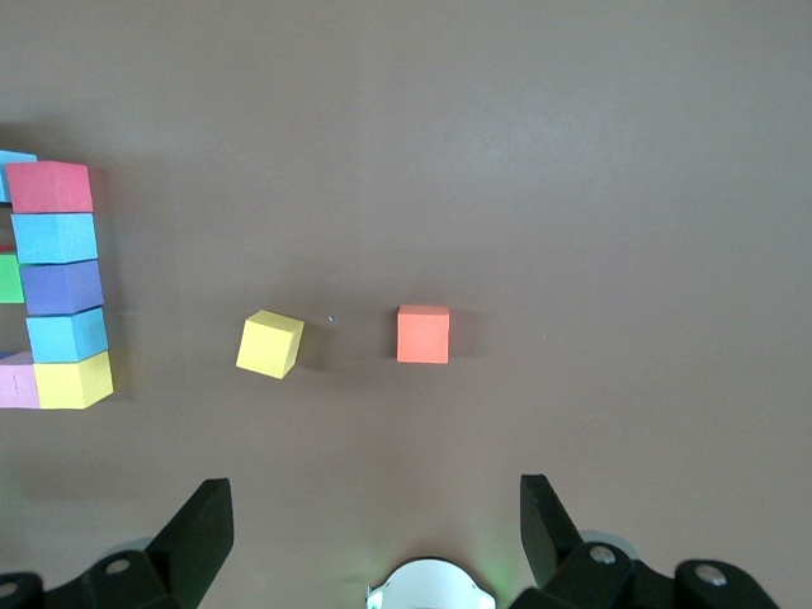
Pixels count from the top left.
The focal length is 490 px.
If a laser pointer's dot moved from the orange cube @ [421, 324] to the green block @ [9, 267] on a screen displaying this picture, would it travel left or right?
Left.

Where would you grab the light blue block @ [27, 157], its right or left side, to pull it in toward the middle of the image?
Right.

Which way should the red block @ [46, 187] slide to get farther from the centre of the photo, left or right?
Left.

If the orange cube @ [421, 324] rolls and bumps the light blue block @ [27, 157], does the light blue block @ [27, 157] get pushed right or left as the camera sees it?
Left.

